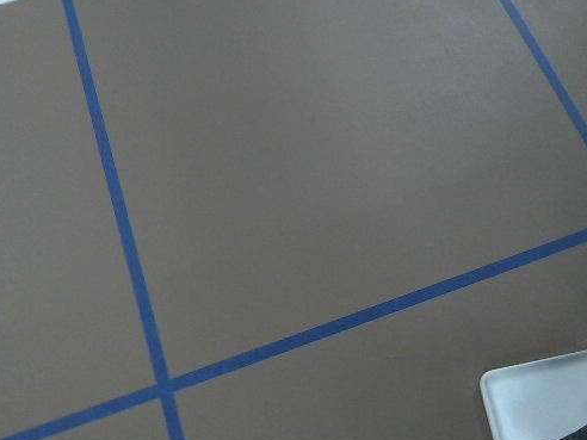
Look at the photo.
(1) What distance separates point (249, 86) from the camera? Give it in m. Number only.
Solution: 0.493
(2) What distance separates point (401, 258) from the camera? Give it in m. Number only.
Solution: 0.441
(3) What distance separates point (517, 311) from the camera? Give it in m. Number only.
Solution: 0.427
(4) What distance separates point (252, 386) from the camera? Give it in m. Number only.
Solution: 0.409
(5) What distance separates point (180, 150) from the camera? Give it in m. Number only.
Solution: 0.472
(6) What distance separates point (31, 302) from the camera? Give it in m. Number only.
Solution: 0.429
